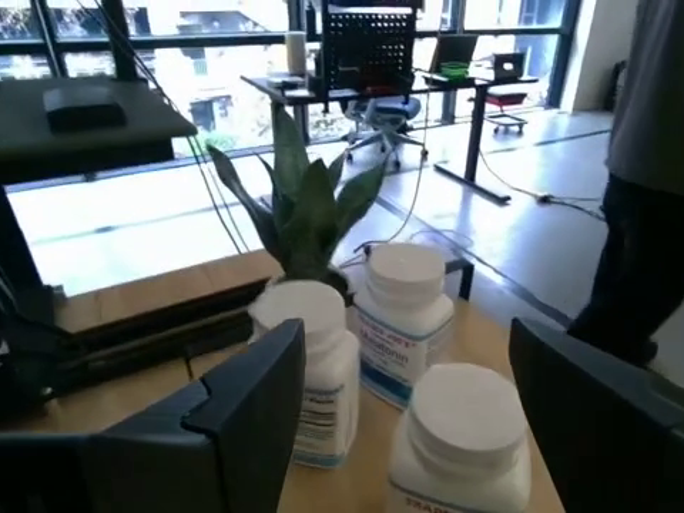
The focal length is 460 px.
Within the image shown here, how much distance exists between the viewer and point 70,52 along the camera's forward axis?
2973 millimetres

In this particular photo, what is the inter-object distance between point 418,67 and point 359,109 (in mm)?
957

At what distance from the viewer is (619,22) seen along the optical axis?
4.49 metres

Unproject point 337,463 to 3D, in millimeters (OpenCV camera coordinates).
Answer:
(-2, 99, 221)

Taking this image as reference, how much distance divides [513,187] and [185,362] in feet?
10.15

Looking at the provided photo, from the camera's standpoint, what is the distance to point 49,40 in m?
2.88

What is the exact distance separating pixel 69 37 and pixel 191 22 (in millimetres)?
773

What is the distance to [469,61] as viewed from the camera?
265.2 cm

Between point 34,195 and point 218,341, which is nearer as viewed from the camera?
point 218,341

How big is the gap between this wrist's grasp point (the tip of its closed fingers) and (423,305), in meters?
0.12

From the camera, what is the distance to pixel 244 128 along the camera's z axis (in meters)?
3.56

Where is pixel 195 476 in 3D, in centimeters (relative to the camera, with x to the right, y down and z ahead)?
(-1.7, 2.5, 5.4)

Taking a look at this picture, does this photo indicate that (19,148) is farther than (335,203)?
Yes

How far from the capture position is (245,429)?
6.8 centimetres

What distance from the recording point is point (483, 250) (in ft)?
7.98

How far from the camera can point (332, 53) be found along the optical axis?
2182 millimetres

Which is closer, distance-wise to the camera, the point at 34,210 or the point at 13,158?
the point at 13,158

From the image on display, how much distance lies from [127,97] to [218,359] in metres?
0.71

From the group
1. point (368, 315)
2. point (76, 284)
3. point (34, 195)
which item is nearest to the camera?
point (368, 315)

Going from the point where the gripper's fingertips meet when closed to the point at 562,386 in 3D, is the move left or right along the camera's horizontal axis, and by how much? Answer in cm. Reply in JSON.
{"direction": "right", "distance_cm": 2.2}

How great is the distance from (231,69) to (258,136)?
50.6 cm

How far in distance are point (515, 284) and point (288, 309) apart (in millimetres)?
2137

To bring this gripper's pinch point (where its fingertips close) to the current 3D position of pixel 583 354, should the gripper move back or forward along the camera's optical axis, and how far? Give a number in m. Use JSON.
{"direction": "back", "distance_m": 0.027}

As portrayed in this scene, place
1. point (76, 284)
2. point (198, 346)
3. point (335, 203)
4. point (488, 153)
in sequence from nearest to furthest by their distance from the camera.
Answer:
point (335, 203), point (198, 346), point (76, 284), point (488, 153)

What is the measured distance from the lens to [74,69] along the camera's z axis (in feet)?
9.91

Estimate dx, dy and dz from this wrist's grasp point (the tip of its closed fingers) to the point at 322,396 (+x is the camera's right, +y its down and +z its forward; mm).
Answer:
(-26, 41, 91)

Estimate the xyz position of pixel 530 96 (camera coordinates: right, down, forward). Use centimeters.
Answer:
(203.8, -172.7, 484.5)
